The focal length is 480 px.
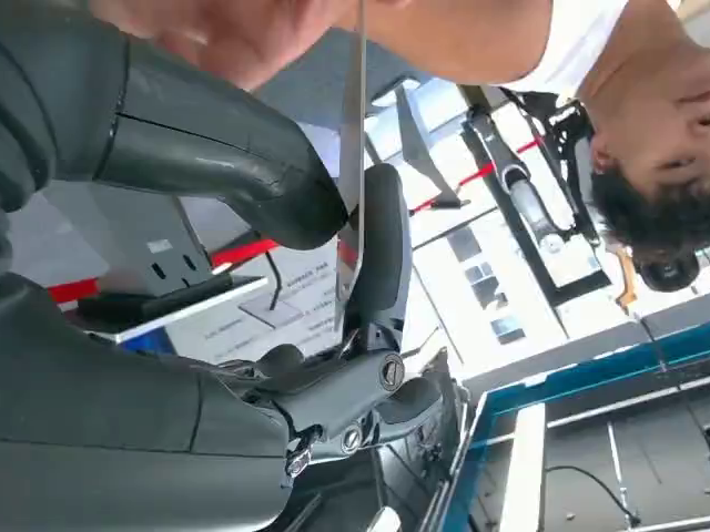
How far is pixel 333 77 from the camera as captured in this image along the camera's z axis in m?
3.00

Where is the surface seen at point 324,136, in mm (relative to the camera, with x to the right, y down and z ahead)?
(-257, -1077, 4003)

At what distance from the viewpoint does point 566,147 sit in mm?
1754

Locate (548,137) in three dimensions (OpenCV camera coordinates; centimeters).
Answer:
(71.4, -47.4, 179.1)

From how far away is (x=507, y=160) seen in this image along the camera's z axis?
5.873ft

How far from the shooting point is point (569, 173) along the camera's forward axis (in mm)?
1738

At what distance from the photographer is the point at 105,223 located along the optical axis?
3.565 feet

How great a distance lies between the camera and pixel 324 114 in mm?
3539

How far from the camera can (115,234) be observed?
1.09 metres

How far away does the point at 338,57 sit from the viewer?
279.5 cm
